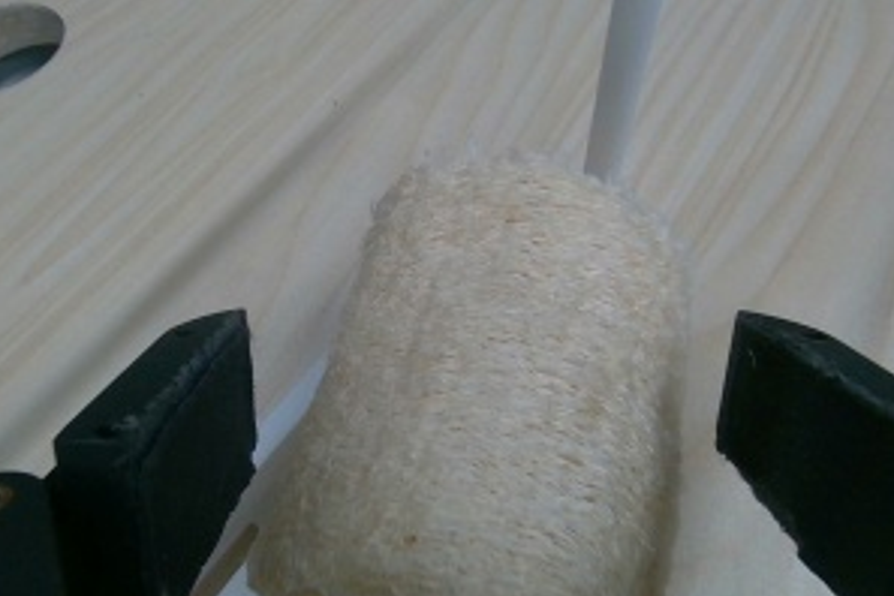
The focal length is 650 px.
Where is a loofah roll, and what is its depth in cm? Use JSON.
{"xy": [468, 528], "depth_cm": 8.6}
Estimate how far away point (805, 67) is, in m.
0.20
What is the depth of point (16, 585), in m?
0.05
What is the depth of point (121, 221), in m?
0.19
